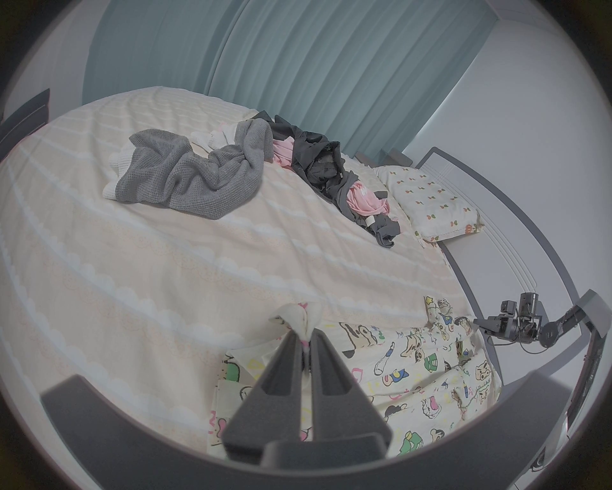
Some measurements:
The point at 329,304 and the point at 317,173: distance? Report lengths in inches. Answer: 11.8
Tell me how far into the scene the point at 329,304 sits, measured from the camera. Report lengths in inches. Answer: 8.1
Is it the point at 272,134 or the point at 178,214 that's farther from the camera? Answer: point at 272,134
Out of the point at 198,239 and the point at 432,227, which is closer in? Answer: point at 198,239
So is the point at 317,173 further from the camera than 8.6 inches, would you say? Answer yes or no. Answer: Yes
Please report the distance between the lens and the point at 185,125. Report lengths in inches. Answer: 13.4
